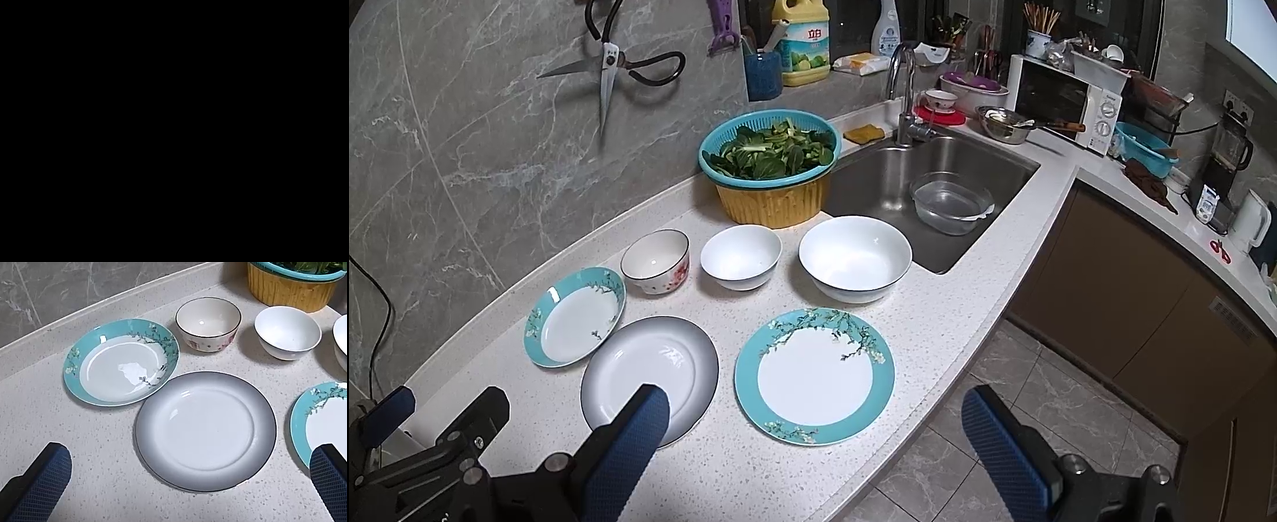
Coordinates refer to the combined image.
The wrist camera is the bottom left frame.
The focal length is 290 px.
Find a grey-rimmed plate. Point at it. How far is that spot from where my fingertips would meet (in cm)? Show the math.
Where the fingertips would meet: at (189, 442), depth ~ 13.1 cm
Grey-rimmed plate: at (206, 432), depth ~ 43.5 cm
Ahead = object depth - fingertip depth = 43.5 - 13.1 = 30.4 cm
Right of the fingertips ~ 2.6 cm
Down from the fingertips ~ 6.5 cm
Total distance = sqrt(ahead**2 + right**2 + down**2) = sqrt(30.4**2 + 2.6**2 + 6.5**2) = 31.2 cm
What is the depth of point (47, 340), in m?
0.548
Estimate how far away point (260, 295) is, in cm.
65.4
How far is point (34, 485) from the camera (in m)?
0.080
